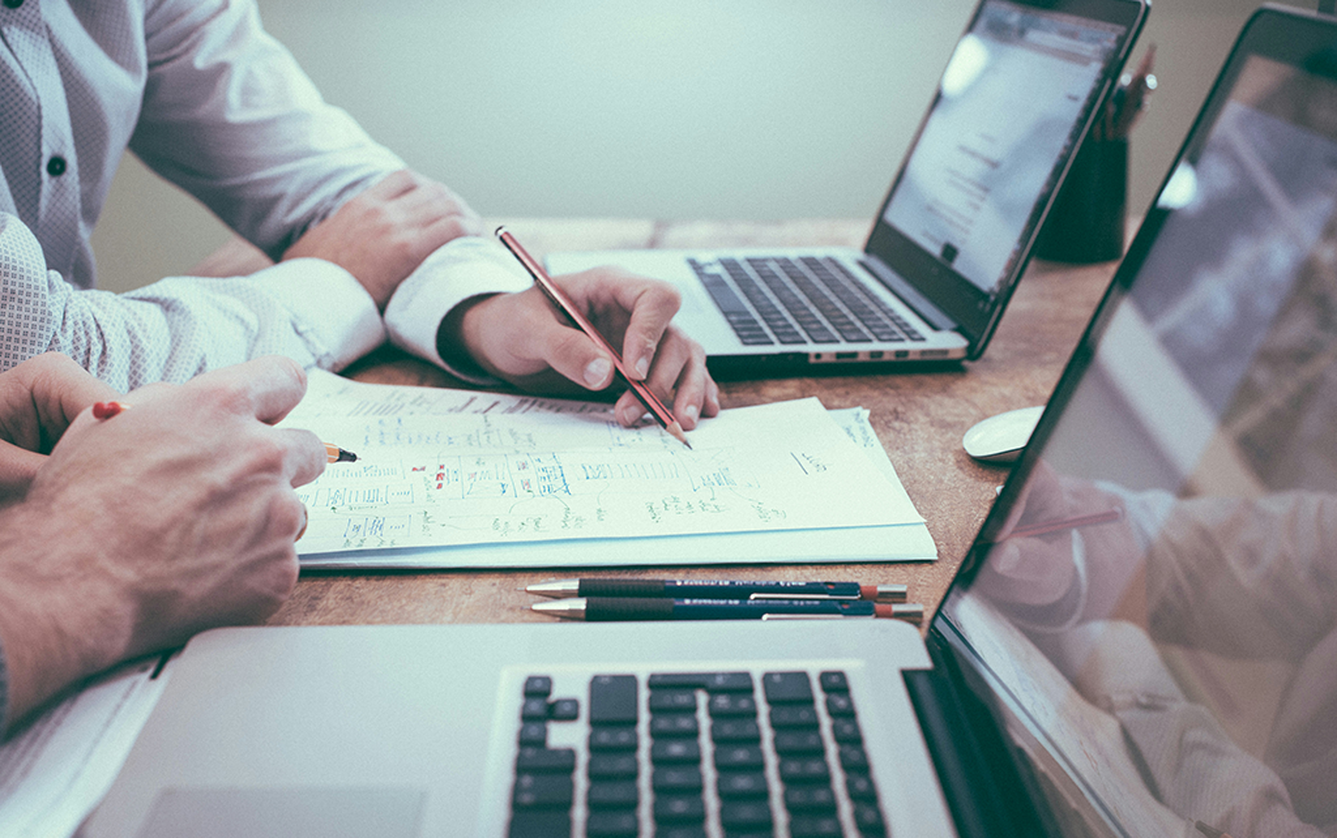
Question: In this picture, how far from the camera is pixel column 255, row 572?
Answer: 32.7 cm from the camera.

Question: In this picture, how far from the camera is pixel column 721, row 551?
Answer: 36.7 cm from the camera.

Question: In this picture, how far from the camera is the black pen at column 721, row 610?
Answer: 33.4 cm from the camera.

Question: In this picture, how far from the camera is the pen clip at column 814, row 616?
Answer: 33.3 cm from the camera.

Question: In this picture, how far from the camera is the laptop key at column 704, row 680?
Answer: 28.0 cm from the camera.

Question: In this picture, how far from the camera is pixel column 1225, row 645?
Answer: 24.3 cm from the camera.

